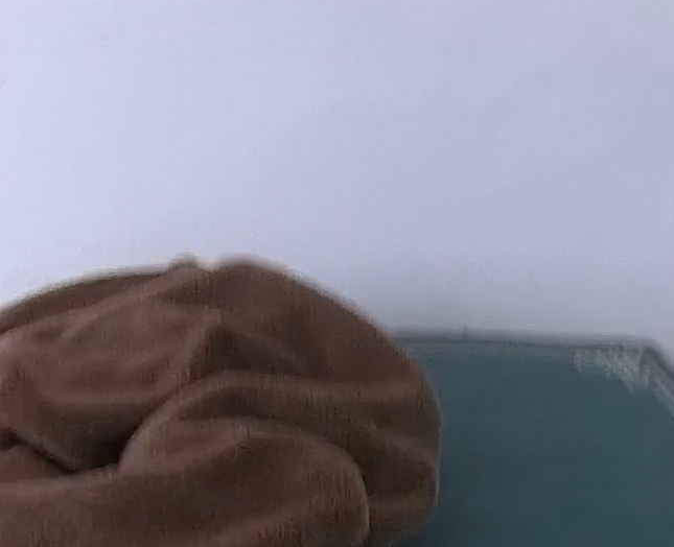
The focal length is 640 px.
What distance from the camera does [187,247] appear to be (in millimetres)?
591

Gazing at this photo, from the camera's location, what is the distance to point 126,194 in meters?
0.593

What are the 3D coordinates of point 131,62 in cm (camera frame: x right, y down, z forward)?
(-19.4, -21.0, 57.3)

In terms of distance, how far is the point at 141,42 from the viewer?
568 mm

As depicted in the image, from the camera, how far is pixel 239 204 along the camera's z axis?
57.4 cm

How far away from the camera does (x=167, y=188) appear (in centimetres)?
58.6

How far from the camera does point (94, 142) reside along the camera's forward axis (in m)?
0.587

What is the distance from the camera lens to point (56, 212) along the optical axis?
0.606 metres

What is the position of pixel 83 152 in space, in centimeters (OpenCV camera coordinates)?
(-24.5, -12.8, 59.1)

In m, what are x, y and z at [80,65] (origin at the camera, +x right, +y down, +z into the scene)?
(-0.248, -0.216, 0.577)

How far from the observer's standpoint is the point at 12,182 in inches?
23.76

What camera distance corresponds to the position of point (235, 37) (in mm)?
560
